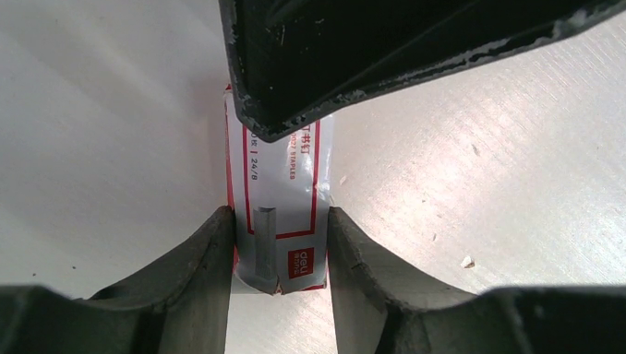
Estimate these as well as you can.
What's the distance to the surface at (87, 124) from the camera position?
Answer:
roughly 140 millimeters
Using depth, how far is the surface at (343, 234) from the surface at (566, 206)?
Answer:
roughly 104 millimeters
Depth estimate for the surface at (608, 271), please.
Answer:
roughly 171 millimeters
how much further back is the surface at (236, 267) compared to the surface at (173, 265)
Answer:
roughly 51 millimeters
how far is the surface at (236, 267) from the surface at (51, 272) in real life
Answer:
roughly 77 millimeters
